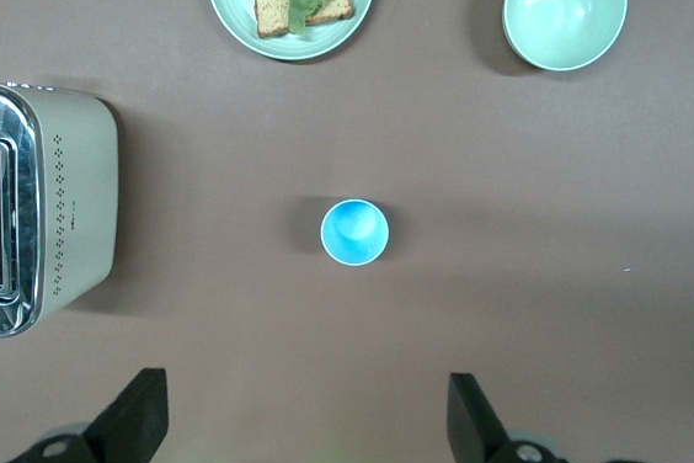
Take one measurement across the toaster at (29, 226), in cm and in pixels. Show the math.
Physical size: about 24.2 cm
Opposite edges: (29, 85), (29, 326)
Size in the image = 326 - 85 = 241 px
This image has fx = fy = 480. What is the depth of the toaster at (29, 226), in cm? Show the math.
Distance from the camera = focal length * physical size / size in the image = 480 * 24.2 / 241 = 48.2 cm
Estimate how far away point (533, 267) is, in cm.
63.7
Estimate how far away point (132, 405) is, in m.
0.128
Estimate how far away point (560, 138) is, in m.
0.604
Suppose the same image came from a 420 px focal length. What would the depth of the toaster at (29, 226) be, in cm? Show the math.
Distance from the camera = focal length * physical size / size in the image = 420 * 24.2 / 241 = 42.2 cm
